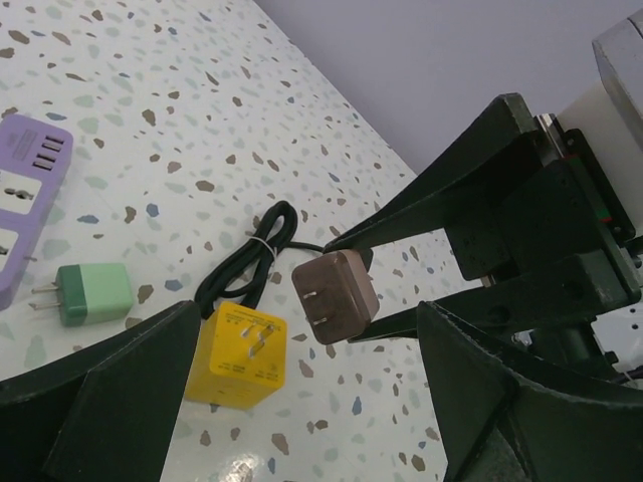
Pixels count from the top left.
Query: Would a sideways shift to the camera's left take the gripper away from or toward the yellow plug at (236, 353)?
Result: Toward.
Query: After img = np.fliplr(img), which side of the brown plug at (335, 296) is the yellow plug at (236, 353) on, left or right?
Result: Right.
